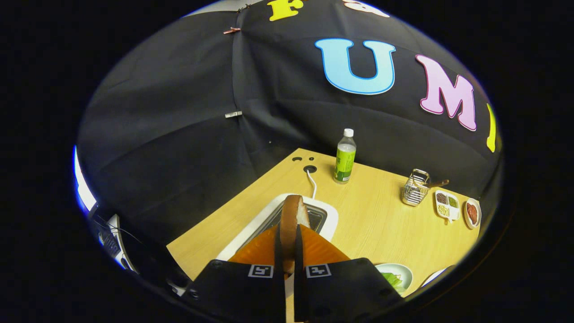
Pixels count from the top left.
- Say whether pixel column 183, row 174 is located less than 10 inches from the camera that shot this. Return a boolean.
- false
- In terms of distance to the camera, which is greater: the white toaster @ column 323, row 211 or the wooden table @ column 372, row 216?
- the wooden table
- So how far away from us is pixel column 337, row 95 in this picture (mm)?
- 530 millimeters
